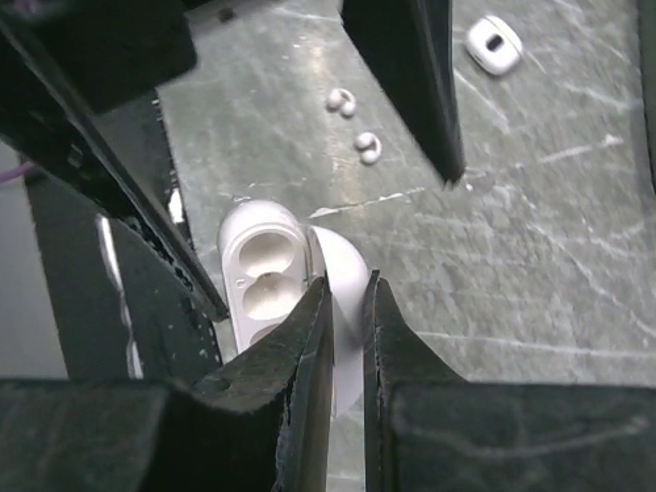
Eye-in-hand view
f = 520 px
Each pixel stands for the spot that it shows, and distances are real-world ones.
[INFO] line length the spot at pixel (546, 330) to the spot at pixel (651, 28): 319 mm
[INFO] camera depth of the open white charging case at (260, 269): 144 mm
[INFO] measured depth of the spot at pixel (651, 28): 481 mm
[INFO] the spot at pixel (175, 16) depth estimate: 153 mm
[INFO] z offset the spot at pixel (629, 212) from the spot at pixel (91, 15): 356 mm
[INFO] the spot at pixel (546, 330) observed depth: 474 mm
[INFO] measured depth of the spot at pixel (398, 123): 480 mm
